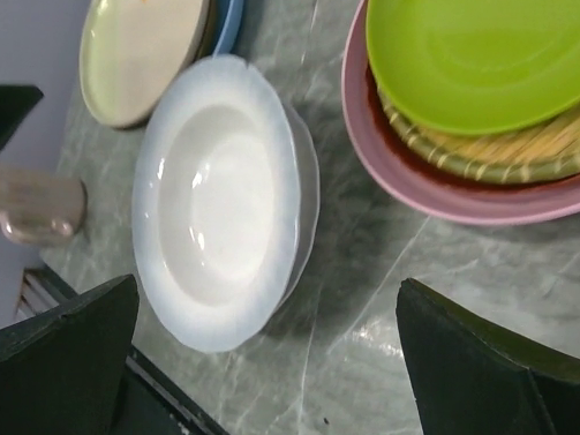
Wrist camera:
farthest of pixel (x=374, y=272) and pixel (x=511, y=112): Pixel (x=374, y=272)
spatial distance pixel (x=160, y=271) to pixel (x=106, y=315): 25 cm
3D distance between pixel (x=374, y=272) and pixel (x=390, y=297): 2 cm
3D distance between pixel (x=490, y=13) and pixel (x=215, y=126): 20 cm
